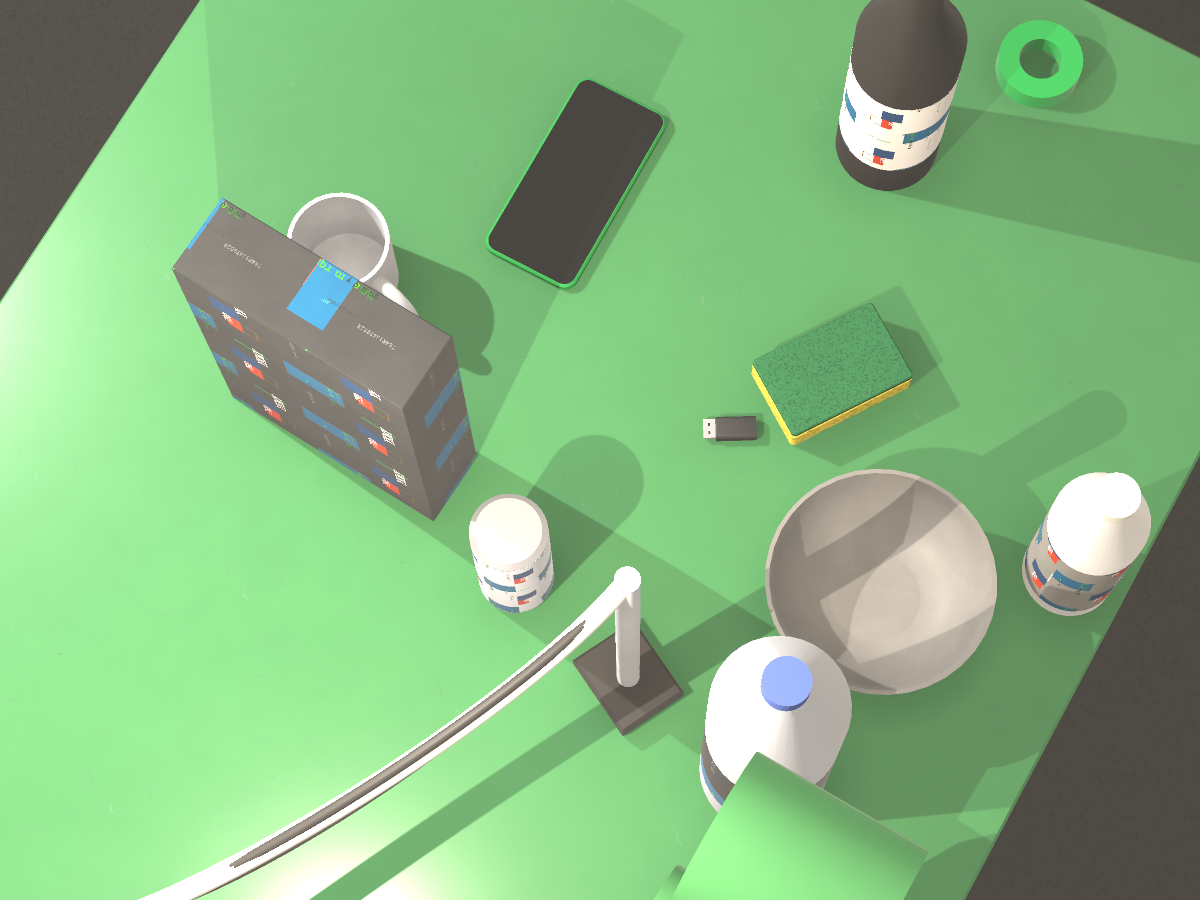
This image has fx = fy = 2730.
Please tell me the depth of the box @ 329,358 as seen from the camera.
5.6 feet.
The bottle @ 774,713 closer than the plug @ 730,428?
Yep.
Where along the depth axis is pixel 806,366, counting from the camera?
6.4 feet.
Tell me the distance between the camera and pixel 793,374.
6.4 feet.
